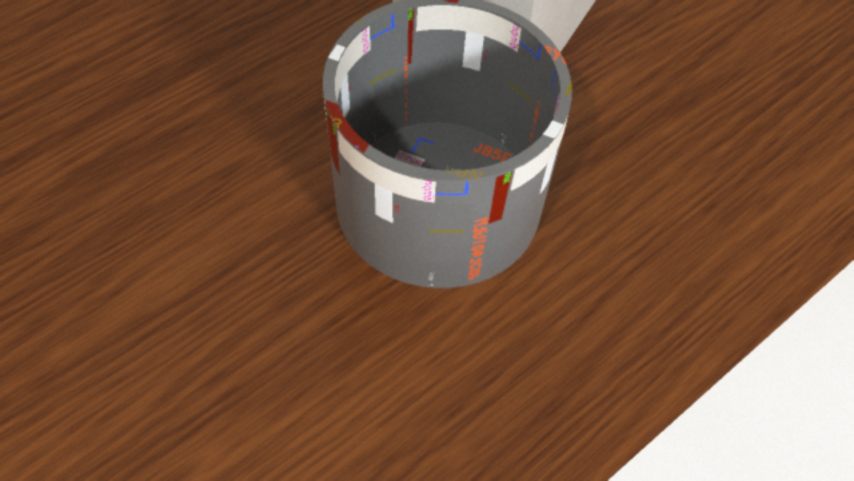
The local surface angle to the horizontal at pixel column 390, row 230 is 88°.
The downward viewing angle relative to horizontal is 56°.
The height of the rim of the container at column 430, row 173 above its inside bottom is 44 millimeters.
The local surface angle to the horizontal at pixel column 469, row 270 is 88°.
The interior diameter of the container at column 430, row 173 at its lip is 53 millimeters.
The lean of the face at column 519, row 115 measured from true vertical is 2°.
